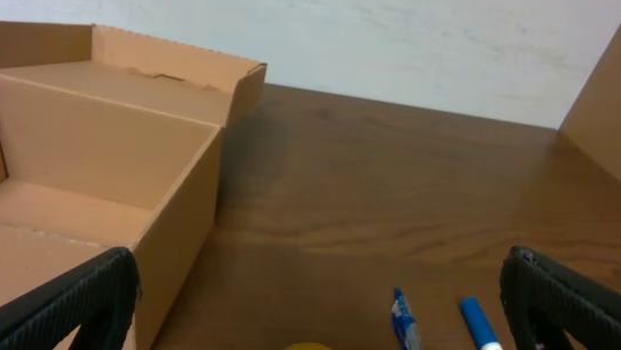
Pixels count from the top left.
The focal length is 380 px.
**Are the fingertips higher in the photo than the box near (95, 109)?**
No.

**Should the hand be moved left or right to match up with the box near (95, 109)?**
Confirmed: left.

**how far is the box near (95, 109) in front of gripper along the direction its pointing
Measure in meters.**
Something like 0.199 meters.

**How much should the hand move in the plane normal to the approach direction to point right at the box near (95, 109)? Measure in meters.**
Move the gripper 0.172 meters to the left and 0.027 meters down.

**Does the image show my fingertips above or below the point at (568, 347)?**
In the image, the fingertips are above the point at (568, 347).

